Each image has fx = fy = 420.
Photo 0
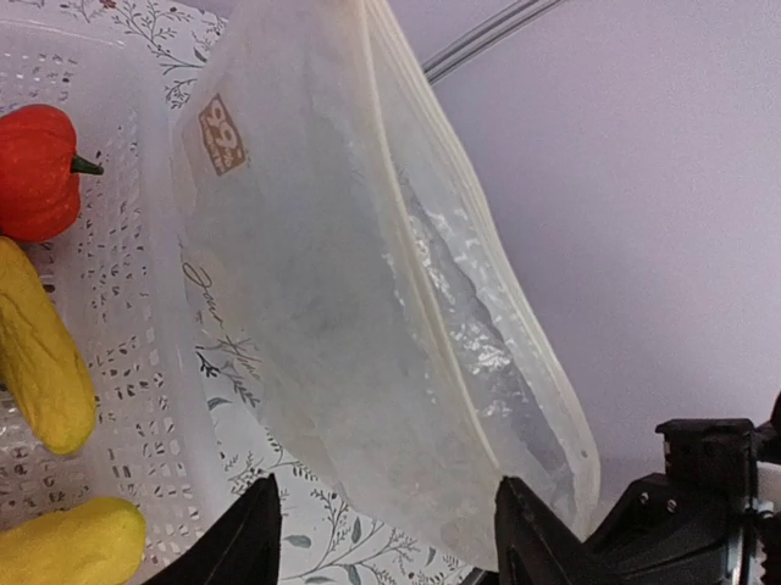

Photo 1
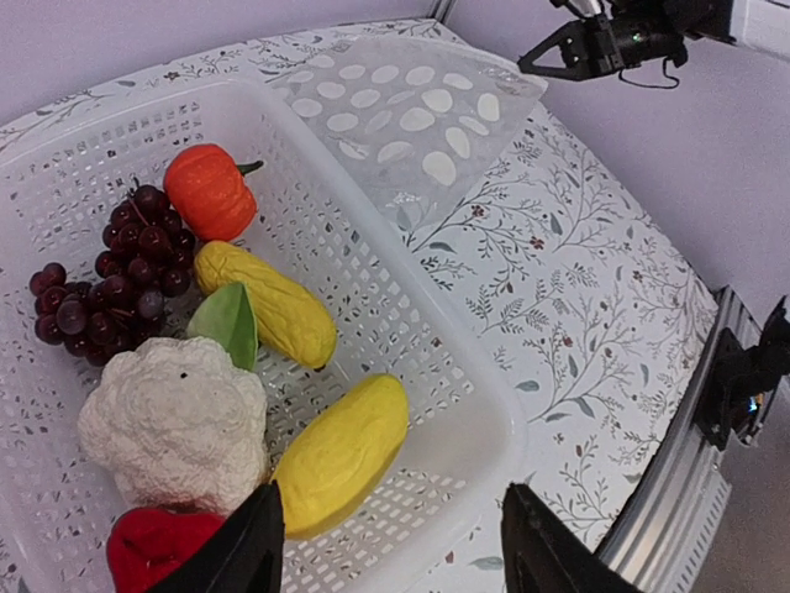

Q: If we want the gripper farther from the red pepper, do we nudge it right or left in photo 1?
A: right
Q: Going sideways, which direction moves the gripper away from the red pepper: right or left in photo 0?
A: right
